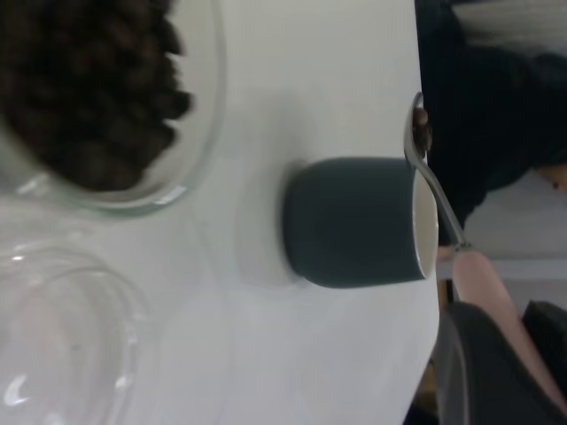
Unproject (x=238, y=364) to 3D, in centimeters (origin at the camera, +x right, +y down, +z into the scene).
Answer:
(-2.9, 8.2, 30.6)

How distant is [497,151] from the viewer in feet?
3.413

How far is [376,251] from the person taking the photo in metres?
0.329

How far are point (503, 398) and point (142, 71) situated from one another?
111 millimetres

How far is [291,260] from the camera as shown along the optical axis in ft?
1.203

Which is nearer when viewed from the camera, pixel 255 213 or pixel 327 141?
pixel 255 213

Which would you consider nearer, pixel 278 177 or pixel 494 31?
pixel 278 177

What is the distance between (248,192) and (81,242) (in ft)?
0.431

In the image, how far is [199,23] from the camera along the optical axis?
289mm

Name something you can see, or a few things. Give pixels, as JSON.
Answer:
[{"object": "spoon", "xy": [432, 181]}]

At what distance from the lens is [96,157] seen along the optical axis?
0.397 ft

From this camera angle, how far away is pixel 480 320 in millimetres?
96

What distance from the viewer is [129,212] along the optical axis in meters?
0.232

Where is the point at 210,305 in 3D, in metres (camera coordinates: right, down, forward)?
(-0.041, 0.045, 0.283)

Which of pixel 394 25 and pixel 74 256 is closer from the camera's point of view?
pixel 74 256

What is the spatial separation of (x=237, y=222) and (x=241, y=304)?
0.154 feet

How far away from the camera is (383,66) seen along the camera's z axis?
0.628 meters

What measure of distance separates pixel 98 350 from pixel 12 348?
0.124 ft
